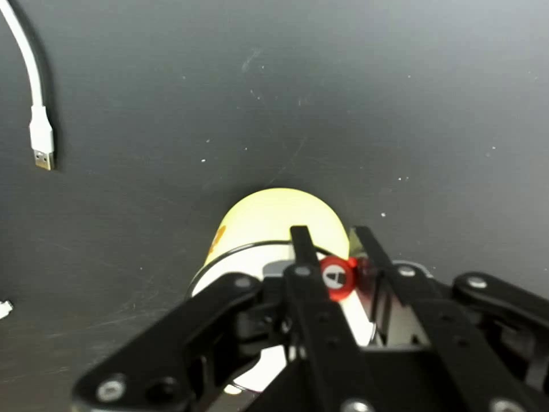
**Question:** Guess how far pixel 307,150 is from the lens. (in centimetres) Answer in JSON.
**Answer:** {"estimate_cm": 26.4}

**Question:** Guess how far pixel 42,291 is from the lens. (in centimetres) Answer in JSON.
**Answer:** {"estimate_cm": 31.4}

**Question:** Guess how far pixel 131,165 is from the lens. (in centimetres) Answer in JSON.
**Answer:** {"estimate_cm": 27.0}

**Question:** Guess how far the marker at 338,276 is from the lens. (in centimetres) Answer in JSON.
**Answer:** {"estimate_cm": 15.8}

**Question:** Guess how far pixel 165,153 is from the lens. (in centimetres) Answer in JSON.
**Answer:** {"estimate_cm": 26.6}

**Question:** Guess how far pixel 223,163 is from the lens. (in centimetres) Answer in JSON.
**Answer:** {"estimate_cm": 26.8}

